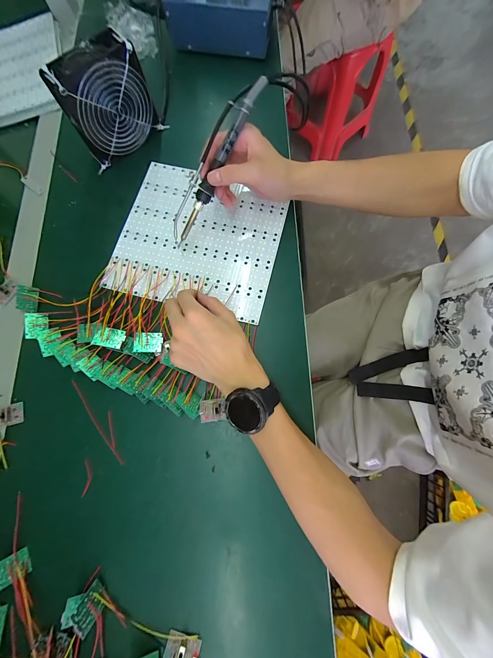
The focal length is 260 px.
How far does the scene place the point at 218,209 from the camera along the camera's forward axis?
0.399m

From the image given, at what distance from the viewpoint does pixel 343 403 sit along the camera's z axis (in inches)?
18.00

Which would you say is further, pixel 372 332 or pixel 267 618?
pixel 372 332

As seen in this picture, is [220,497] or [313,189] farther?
[313,189]

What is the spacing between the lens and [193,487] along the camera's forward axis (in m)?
0.314

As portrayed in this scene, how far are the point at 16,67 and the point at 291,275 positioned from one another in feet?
2.186

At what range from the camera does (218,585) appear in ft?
0.948

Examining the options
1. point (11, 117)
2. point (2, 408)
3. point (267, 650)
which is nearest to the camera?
point (267, 650)

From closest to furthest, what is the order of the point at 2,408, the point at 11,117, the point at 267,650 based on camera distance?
the point at 267,650 < the point at 2,408 < the point at 11,117

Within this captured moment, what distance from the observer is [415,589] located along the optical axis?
0.218 meters

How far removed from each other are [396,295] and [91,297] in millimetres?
512

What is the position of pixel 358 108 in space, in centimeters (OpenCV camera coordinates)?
(58.7, -115.5, 135.2)

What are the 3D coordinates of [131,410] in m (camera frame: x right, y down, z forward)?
(-0.151, 0.106, 0.337)

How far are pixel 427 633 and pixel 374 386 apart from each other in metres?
0.283

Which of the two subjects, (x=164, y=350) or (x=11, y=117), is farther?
(x=11, y=117)

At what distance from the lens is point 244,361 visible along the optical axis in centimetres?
28.9

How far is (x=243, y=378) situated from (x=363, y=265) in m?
1.084

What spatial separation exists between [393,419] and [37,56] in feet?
2.973

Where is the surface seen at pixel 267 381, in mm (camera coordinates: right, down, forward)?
(23, 58, 286)

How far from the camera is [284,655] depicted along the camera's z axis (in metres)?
0.270

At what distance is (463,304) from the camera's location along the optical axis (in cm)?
34.8

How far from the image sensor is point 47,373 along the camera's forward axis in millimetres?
355

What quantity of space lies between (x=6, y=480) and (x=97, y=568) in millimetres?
153
